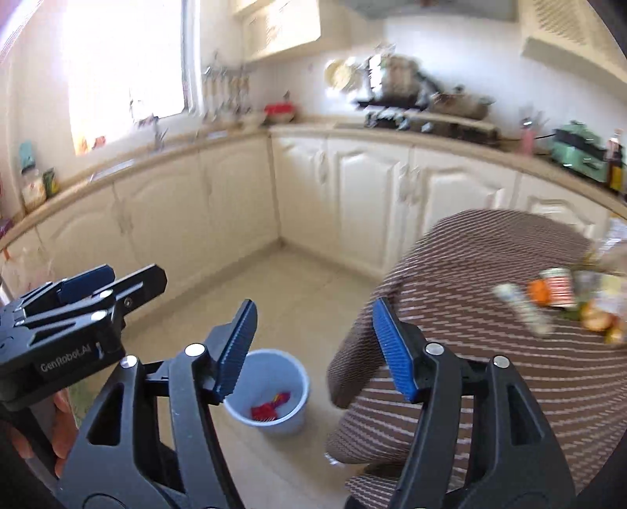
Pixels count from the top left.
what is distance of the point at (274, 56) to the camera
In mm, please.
1341 millimetres
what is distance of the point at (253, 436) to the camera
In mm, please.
601 millimetres
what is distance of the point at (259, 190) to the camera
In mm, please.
1338 millimetres
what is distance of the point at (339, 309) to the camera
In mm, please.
1127 millimetres
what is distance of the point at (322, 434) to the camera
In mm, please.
616 millimetres
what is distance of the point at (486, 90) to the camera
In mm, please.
822 millimetres
